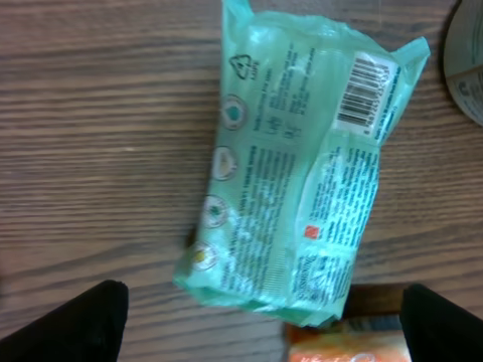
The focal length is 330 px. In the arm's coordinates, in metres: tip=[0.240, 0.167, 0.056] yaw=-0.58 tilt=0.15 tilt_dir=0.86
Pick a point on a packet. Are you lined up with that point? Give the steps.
Packet: pixel (319, 86)
Going straight down, the gripper lands at: (264, 241)
Offset right in the picture ~ 0.020 m
Offset up in the picture ~ 0.060 m
Picture right, in the arm's axes = (cos(yaw), sin(yaw)) = (cos(-0.58), sin(-0.58)) = (0.836, -0.548)
Picture up, in the arm's axes = (-sin(yaw), cos(yaw)) = (0.548, 0.836)
Move = offset right * picture right + offset up * picture up = 0.020 * (0.836, -0.548) + 0.060 * (0.548, 0.836) = (0.050, 0.039) m
Target = tip + move = (0.240, 0.167) + (0.050, 0.039) = (0.290, 0.206) m
Distance to move = sqrt(0.050**2 + 0.039**2) = 0.063 m
Lined up (within 0.02 m)? 0.063 >= 0.02, so no
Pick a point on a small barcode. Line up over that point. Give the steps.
Small barcode: pixel (370, 73)
Going straight down, the gripper lands at: (264, 241)
Offset right in the picture ~ 0.040 m
Offset up in the picture ~ 0.065 m
Picture right, in the arm's axes = (cos(yaw), sin(yaw)) = (cos(-0.58), sin(-0.58)) = (0.836, -0.548)
Picture up, in the arm's axes = (-sin(yaw), cos(yaw)) = (0.548, 0.836)
Move = offset right * picture right + offset up * picture up = 0.040 * (0.836, -0.548) + 0.065 * (0.548, 0.836) = (0.069, 0.032) m
Target = tip + move = (0.240, 0.167) + (0.069, 0.032) = (0.309, 0.199) m
Distance to move = sqrt(0.069**2 + 0.032**2) = 0.076 m
Lined up before moving (within 0.02 m)? 0.076 >= 0.02, so no
